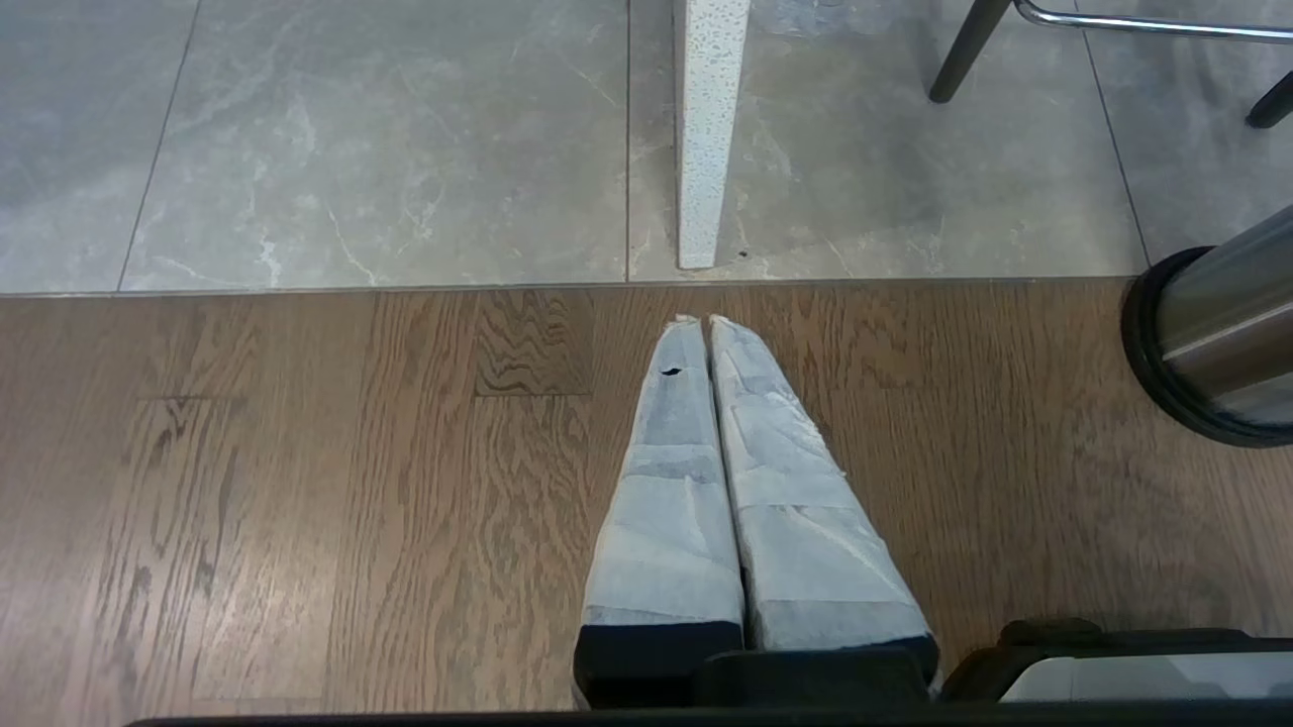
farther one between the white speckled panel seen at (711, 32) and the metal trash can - the metal trash can
